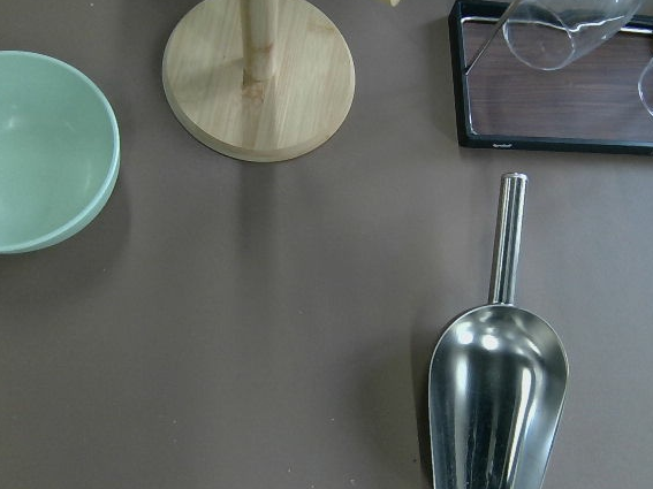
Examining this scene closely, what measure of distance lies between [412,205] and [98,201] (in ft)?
0.74

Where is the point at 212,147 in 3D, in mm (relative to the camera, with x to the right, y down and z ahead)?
(-86, -73, 407)

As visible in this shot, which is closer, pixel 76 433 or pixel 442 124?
pixel 76 433

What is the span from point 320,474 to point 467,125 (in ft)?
0.93

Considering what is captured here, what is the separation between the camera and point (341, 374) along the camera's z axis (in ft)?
1.24

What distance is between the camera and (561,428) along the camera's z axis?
0.39m

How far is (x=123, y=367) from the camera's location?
1.185 ft

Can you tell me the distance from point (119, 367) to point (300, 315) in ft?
0.41

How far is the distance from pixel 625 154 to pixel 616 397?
0.21m

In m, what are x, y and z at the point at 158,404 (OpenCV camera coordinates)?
(-0.112, 0.107, 0.358)

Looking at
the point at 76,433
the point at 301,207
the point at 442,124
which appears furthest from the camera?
the point at 442,124

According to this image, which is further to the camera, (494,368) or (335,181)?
(335,181)

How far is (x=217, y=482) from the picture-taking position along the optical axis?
349mm

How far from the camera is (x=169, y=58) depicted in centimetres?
41.1

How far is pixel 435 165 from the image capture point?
428 mm

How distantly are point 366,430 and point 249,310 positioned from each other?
118mm

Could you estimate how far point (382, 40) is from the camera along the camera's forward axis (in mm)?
452

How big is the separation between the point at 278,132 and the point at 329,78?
6.3 centimetres

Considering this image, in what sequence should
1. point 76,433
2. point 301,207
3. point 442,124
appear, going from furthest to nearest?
1. point 442,124
2. point 301,207
3. point 76,433

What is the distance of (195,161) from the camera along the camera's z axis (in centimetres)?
40.5

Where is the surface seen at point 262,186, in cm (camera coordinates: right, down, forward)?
(-4.9, -4.4, 40.6)

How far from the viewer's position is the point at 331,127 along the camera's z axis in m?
0.42

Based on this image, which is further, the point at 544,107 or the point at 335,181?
the point at 544,107
